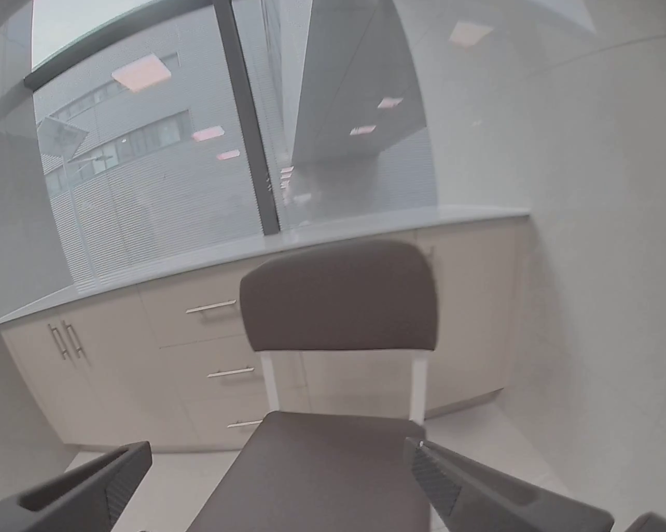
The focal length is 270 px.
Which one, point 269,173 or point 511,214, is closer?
point 511,214

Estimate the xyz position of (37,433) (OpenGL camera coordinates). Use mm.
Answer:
(-1253, -689, -549)

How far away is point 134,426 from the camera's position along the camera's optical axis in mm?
731

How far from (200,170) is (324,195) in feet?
1.85

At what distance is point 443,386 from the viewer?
0.90 meters

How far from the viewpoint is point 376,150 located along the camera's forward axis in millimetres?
1209

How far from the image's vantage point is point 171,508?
1.921ft

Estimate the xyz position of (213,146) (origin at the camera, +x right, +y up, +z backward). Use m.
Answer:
(-0.499, 0.547, -1.076)

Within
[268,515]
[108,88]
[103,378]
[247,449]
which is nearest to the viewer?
[268,515]

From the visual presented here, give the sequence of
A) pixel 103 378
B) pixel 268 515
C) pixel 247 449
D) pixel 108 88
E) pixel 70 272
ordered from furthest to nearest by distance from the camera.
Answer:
pixel 70 272 > pixel 108 88 > pixel 103 378 > pixel 247 449 > pixel 268 515

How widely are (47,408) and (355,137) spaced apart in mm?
1854

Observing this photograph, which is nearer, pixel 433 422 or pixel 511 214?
pixel 511 214

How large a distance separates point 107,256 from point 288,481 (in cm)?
138.4

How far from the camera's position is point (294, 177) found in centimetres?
115.3

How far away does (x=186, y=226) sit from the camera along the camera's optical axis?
44.75 inches

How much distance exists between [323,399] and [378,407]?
0.21 meters

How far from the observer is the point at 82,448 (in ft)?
2.47

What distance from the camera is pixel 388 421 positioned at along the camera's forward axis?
511mm

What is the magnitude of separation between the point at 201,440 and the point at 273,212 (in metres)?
0.96

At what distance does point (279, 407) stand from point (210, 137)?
1119 millimetres

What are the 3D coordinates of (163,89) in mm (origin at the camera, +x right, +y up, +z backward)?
(-720, 853, -979)

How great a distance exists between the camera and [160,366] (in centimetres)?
70.7

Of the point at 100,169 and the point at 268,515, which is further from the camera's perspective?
the point at 100,169
